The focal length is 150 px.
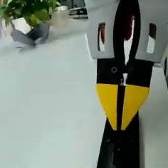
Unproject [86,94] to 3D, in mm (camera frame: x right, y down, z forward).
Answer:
(4, 17, 243)

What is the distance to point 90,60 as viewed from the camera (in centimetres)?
37.5

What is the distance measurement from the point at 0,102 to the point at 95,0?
0.23 meters

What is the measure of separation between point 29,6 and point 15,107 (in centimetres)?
50.1

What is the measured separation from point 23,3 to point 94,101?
0.57 meters

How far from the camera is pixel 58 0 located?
0.60m

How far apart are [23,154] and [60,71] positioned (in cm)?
21.0

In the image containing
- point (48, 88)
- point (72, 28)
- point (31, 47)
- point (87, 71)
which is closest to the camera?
point (48, 88)

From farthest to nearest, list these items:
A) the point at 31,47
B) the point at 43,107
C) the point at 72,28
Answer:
the point at 72,28
the point at 31,47
the point at 43,107

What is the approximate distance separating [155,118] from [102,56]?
0.362 feet

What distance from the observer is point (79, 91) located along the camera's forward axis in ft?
0.83

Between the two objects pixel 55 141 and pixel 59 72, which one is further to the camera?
pixel 59 72

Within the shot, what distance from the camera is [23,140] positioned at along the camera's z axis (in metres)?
0.17

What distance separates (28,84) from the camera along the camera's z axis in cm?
29.6

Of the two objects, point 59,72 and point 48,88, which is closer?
point 48,88

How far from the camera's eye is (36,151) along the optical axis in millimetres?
153

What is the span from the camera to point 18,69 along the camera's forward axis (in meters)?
0.38

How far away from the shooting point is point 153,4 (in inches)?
4.26

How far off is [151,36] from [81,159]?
0.453 ft

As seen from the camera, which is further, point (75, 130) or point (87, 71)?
point (87, 71)

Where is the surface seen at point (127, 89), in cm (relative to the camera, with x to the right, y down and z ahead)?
(3.9, 0.5, 13.3)

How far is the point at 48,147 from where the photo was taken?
158 millimetres

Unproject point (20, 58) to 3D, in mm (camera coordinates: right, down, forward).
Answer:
(-216, -87, 467)
